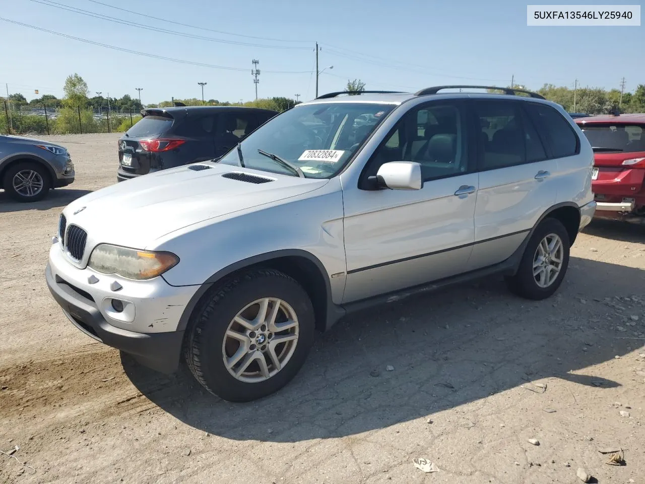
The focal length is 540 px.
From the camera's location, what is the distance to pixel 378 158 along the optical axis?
3744 mm

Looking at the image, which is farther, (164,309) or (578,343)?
(578,343)

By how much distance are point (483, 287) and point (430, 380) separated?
7.03 feet

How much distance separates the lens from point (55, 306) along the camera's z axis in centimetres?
476

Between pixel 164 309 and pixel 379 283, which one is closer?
pixel 164 309

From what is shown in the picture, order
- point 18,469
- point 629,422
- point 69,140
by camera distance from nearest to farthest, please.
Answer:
point 18,469 → point 629,422 → point 69,140

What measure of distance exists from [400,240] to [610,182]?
5033mm

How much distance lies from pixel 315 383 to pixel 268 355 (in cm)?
47

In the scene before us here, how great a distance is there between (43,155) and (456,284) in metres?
8.38

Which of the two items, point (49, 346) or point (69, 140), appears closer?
point (49, 346)

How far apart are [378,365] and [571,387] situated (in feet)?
4.28

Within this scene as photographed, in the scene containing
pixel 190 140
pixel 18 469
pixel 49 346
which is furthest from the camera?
pixel 190 140

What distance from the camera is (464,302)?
5.15 m

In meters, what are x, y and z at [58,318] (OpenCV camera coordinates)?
(-2.21, 0.64, 4.51)

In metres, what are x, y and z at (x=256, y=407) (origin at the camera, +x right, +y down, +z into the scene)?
(-0.41, 1.02, 3.33)

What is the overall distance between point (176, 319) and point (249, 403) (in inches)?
31.7

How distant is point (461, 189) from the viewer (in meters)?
4.16

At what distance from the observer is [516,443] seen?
3014mm

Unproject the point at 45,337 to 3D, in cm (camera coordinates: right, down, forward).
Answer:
(-215, 73, 417)

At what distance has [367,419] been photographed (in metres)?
3.22

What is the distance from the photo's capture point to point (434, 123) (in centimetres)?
420

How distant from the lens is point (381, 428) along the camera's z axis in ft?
10.3

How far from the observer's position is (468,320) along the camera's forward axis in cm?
475
